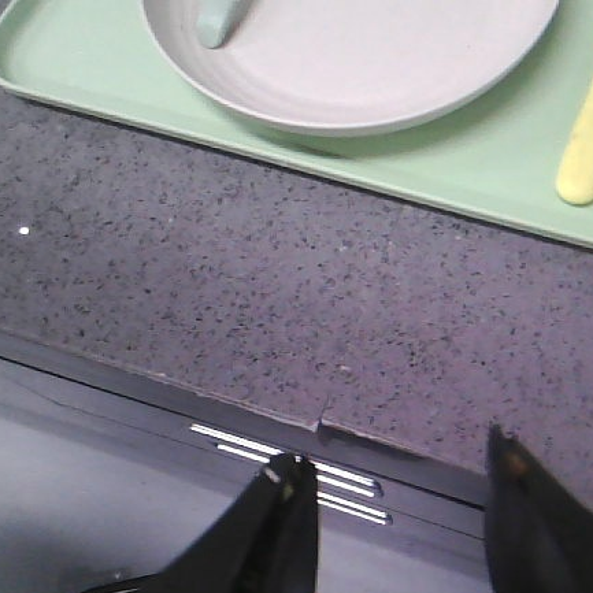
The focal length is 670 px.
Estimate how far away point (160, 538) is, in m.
1.08
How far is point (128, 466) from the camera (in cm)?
111.5
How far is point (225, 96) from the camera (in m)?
0.34
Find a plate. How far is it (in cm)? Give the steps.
Location: (311, 67)
Edge pixels: (174, 67), (512, 67)
Size in pixels = 512 - 174 = 338 px
Actual size ≈ 16.5 cm
Distance = focal length × actual size / size in pixels = 670 × 16.5 / 338 = 32.7 cm
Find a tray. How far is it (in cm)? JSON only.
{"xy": [82, 55], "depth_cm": 37.6}
